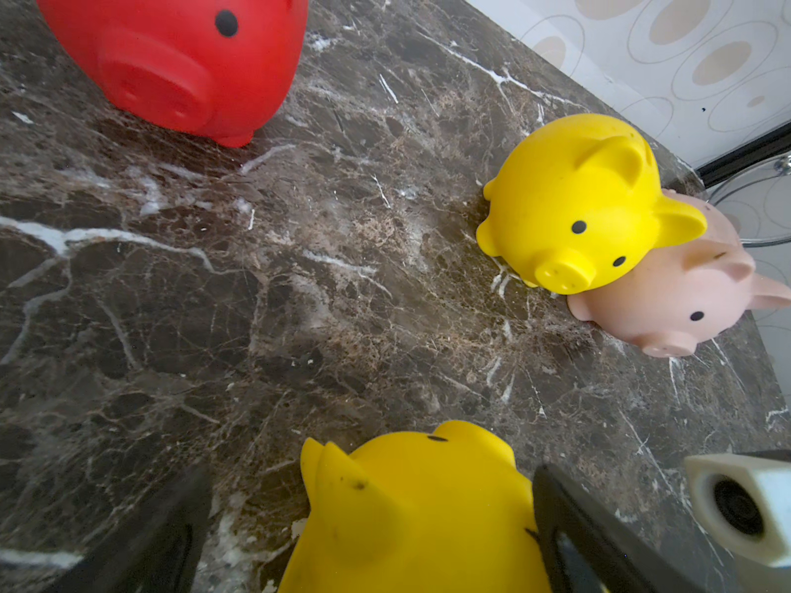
> Horizontal and vertical move so the jaws point at the red piggy bank at (192,64) (centimeters)?
6.4 centimeters left, then 10.4 centimeters up
> How far do the fingertips need to slide left or right to match up with the pale pink piggy bank at (693,285) (centimeters)?
21.7 centimeters right
> Along the tool's pointing axis, how far past the tip is the red piggy bank at (192,64) (centimeters)?
roughly 8.2 centimeters
> Along the viewing direction, how far away is the pale pink piggy bank at (693,285) (centimeters)?
roughly 22.1 centimeters
